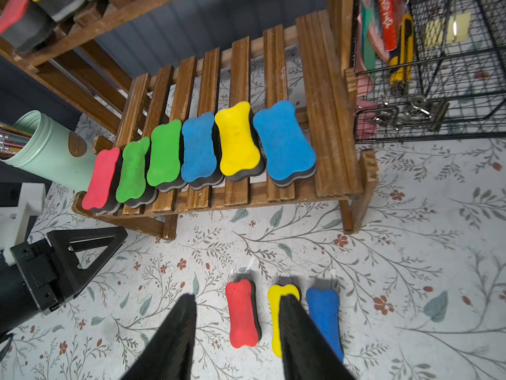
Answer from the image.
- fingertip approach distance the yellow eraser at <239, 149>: 12.8 cm.
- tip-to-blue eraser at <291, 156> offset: 4.1 cm to the right; 2.5 cm up; 10.5 cm forward.
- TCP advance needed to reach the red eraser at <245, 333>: 10.3 cm.
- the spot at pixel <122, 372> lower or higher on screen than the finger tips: Lower.
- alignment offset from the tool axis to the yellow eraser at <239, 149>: 0.1 cm to the left; 2.2 cm up.
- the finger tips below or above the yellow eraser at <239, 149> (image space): Below.
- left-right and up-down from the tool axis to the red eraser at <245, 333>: 0.8 cm to the right; 19.3 cm down.
